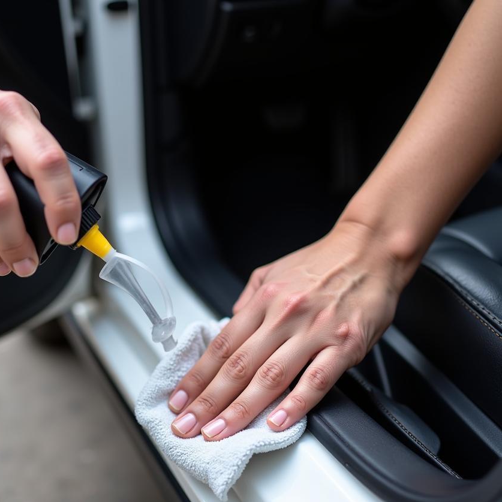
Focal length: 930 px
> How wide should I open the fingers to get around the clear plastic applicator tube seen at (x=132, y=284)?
2.1 cm.
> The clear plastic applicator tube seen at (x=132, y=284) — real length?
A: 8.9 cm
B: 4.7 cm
A
